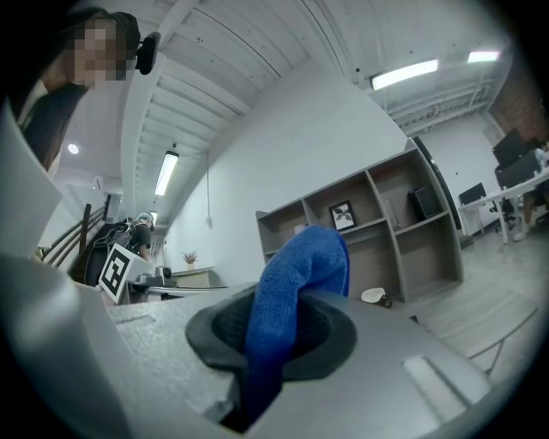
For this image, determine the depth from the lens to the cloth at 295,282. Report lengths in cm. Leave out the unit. 7.9
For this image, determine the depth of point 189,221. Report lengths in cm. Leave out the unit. 213.0
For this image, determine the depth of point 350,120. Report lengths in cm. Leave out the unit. 63.6
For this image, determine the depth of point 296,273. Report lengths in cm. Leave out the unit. 8.1
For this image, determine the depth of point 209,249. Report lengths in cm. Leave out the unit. 152.0
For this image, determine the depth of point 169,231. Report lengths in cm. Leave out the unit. 339.8
